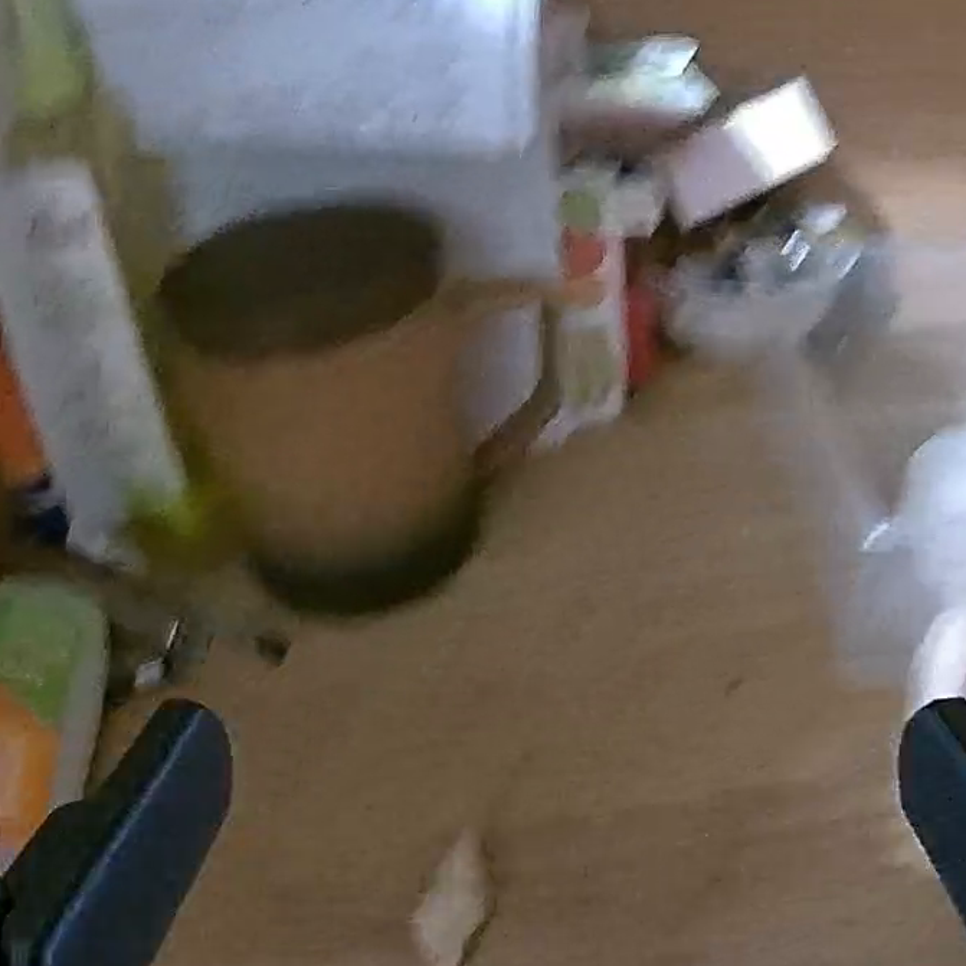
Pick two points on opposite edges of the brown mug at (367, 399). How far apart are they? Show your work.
Physical span ≈ 13.5 cm
Opposite edges: (348, 201), (388, 605)
Span in the image = sqrt((388 - 348)^2 + (605 - 201)^2) = 406 px
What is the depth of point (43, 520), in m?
0.316
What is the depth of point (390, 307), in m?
0.237
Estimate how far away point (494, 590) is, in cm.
30.2
